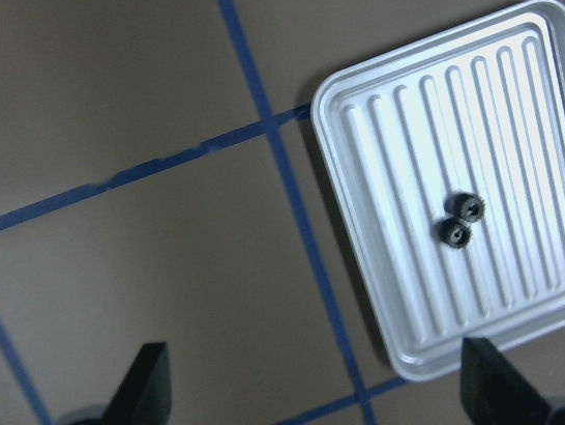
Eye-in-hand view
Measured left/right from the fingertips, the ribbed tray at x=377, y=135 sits 0.060 m right.
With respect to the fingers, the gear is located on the right.
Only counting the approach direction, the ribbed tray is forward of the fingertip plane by 0.199 m.
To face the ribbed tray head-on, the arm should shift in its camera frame up.
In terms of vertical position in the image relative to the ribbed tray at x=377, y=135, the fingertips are further down.
